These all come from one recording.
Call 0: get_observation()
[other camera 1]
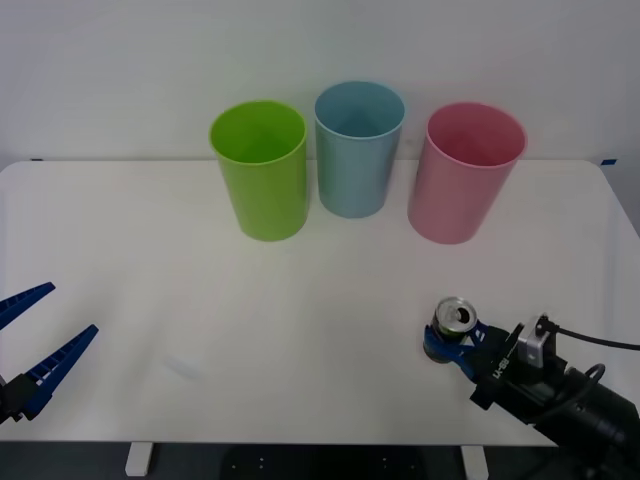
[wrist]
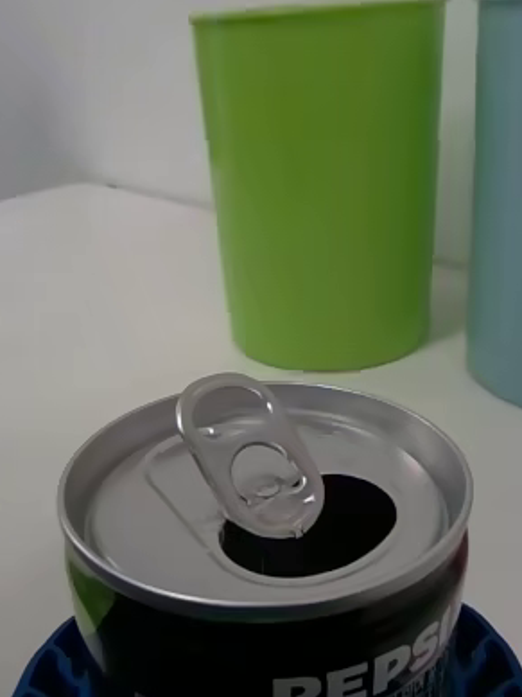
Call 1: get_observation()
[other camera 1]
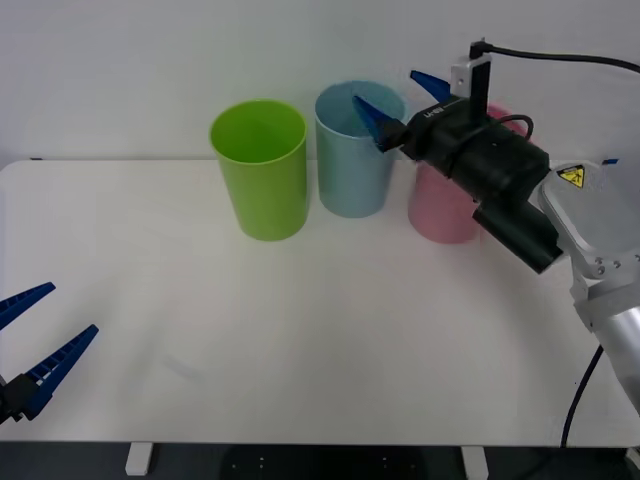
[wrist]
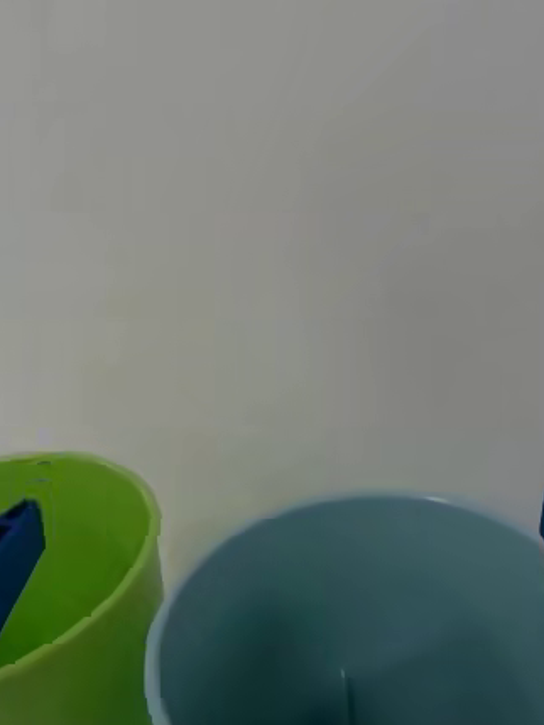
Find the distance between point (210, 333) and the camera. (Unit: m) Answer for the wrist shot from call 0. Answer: Roughly 0.552 m
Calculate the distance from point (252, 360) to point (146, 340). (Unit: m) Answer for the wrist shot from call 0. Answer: Roughly 0.094 m
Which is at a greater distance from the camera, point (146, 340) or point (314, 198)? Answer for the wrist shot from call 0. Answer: Point (146, 340)
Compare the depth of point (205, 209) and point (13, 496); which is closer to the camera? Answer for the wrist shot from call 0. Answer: Point (13, 496)
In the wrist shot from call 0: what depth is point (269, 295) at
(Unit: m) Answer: Roughly 0.467 m
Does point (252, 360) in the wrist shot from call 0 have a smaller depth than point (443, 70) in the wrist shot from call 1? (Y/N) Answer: N
